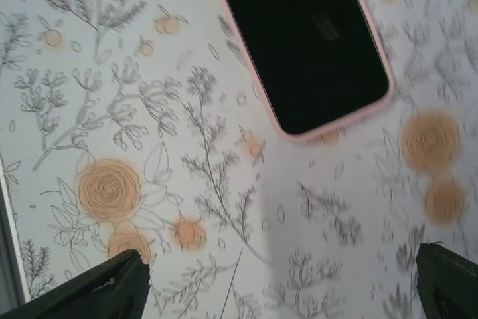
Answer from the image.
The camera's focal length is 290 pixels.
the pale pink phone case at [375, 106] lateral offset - 55 millimeters to the right
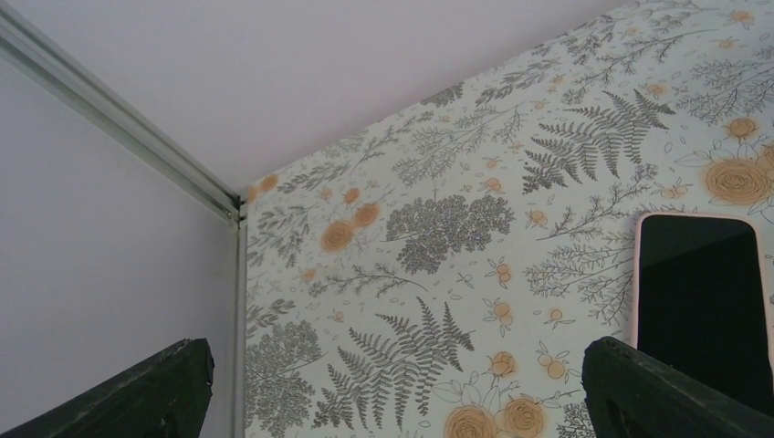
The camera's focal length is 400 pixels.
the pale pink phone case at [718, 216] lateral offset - 251 millimeters to the right
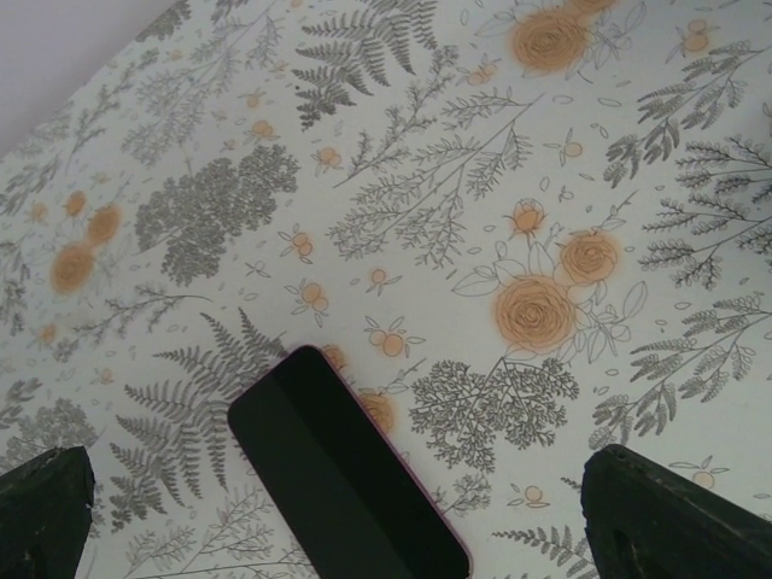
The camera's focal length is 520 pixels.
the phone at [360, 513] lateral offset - 14 millimeters to the right
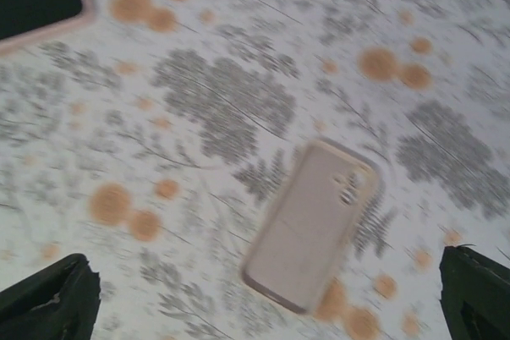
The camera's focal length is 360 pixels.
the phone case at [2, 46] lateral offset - 288 millimeters to the left
